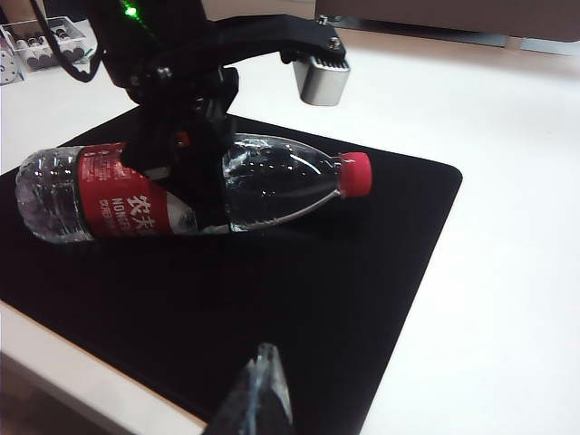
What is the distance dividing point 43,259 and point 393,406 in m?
0.24

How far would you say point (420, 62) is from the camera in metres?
0.59

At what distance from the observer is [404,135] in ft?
1.39

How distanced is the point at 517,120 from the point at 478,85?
9.8cm

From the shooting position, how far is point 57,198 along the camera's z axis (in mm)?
251

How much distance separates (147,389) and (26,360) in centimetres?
7.4

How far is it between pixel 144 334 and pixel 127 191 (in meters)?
0.09

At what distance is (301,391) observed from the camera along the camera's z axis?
20.9 centimetres

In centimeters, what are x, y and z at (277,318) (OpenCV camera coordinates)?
(-1.0, 6.0, 24.3)

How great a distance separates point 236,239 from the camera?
0.30m

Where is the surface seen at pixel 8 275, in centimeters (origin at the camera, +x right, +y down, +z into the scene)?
(-18.9, 4.0, 27.3)

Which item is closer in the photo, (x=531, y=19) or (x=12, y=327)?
(x=12, y=327)

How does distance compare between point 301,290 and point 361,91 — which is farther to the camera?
point 361,91

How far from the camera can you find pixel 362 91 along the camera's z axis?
512mm

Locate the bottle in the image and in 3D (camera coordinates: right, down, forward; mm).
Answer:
(137, 194), at (-97, -13, 253)

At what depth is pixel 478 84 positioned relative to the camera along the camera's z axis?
20.65 inches

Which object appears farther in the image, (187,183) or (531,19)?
(531,19)

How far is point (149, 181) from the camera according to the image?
0.25 metres
